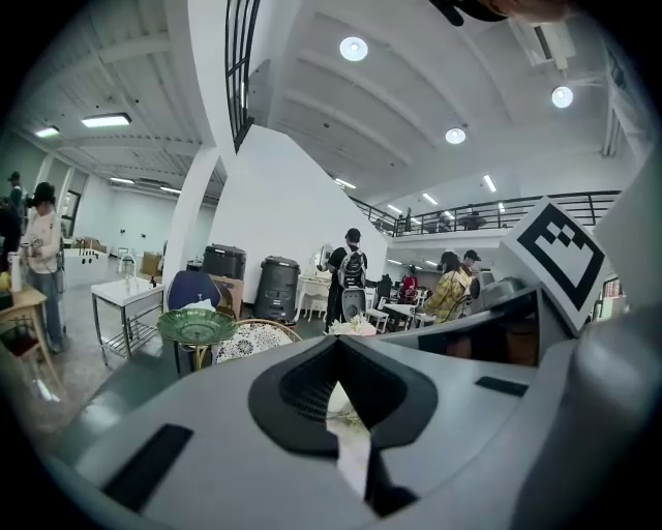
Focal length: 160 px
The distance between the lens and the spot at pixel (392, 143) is 4.39 m.
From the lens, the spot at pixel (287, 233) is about 2.83 m away.
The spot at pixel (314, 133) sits 4.49 m from the camera.
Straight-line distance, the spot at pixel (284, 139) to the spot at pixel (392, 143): 3.76 m.
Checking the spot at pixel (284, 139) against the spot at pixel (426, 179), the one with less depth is the spot at pixel (284, 139).
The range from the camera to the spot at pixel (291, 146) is 2.77 m.
